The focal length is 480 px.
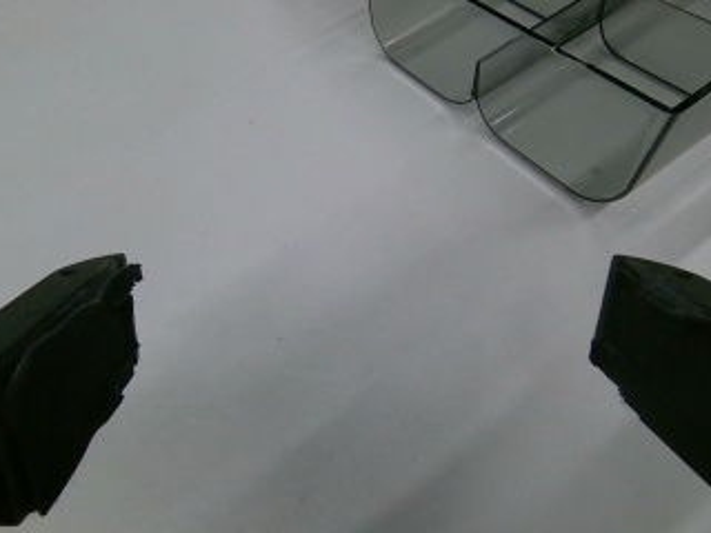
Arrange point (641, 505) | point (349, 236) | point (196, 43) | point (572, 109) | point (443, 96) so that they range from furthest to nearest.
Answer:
point (196, 43) → point (443, 96) → point (349, 236) → point (572, 109) → point (641, 505)

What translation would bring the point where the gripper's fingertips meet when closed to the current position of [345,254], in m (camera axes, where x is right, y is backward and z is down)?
(-0.007, -0.048, -0.006)

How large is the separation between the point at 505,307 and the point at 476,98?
0.08 m

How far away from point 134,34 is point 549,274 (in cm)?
22.5

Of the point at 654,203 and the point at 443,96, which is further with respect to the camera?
the point at 443,96

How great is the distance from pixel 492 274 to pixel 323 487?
0.08 m

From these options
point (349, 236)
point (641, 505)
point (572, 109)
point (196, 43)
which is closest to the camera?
point (641, 505)

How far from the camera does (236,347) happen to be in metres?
0.15

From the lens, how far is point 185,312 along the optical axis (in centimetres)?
15.6

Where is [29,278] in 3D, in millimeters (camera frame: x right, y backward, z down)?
(-119, -169, 4)

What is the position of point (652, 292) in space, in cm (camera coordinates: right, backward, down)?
(4.6, -7.8, 0.4)

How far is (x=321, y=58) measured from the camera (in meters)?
0.21

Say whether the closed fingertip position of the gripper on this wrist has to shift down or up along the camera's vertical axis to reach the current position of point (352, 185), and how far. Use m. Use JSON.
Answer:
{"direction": "up", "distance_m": 0.031}

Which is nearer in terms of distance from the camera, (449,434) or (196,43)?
(449,434)

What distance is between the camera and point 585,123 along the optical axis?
13.7 cm

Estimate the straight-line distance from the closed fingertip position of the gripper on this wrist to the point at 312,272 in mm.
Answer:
49

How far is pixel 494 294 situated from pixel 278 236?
0.240 ft

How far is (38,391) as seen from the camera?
6.0 centimetres

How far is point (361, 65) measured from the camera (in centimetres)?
20.4

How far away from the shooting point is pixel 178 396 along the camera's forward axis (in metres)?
0.14

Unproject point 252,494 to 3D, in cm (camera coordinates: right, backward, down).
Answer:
(-2.8, -12.7, 6.1)

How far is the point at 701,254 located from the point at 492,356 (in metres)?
0.07

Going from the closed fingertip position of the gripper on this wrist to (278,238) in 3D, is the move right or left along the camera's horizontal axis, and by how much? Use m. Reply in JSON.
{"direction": "left", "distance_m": 0.030}

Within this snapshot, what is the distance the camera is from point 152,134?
0.651 ft

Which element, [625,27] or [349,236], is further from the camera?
[625,27]

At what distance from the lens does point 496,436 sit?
5.04 inches

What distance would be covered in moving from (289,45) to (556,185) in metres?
0.13
